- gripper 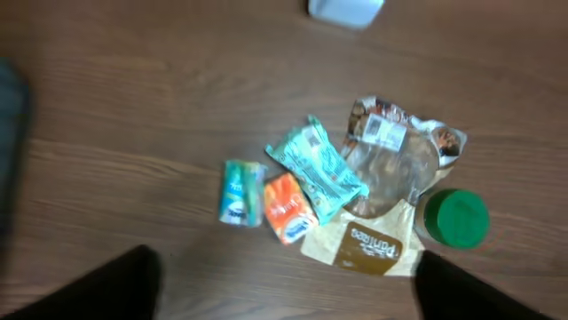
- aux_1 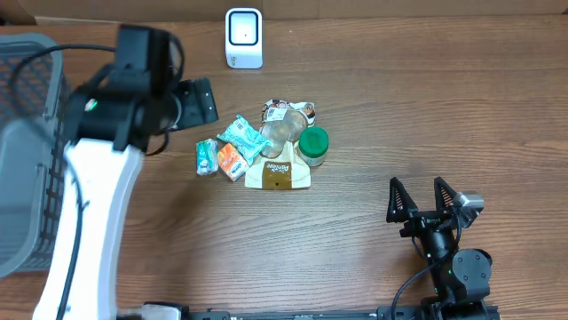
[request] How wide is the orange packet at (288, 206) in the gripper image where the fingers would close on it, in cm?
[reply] 5.3
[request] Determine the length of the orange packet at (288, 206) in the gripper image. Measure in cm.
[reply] 7.7
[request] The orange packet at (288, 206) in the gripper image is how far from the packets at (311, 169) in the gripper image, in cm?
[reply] 5.4
